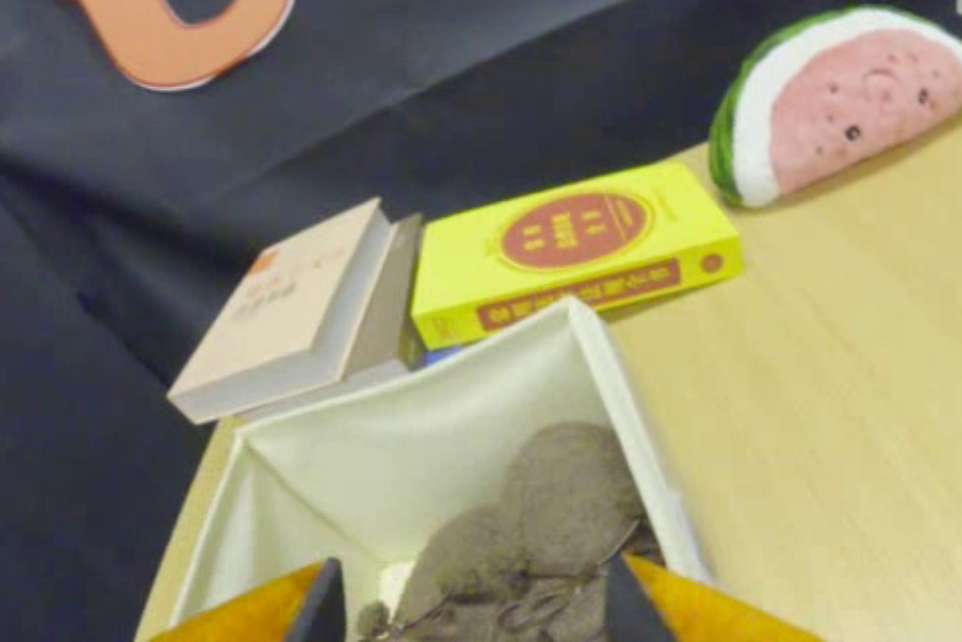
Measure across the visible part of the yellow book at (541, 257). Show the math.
Actual span ≈ 27.4 cm
Opposite edges: (416, 288), (725, 213)
Span in pixels = √((725 - 416)² + (288 - 213)²) = 318 px
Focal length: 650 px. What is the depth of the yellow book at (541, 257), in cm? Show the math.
Depth = focal length × actual span / span in pixels = 650 × 27.4 / 318 = 56.0 cm
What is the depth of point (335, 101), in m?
0.803
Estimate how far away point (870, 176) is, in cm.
54.2
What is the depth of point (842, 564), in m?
0.260
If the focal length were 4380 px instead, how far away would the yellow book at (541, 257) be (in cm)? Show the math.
Depth = focal length × actual span / span in pixels = 4380 × 27.4 / 318 = 377.4 cm
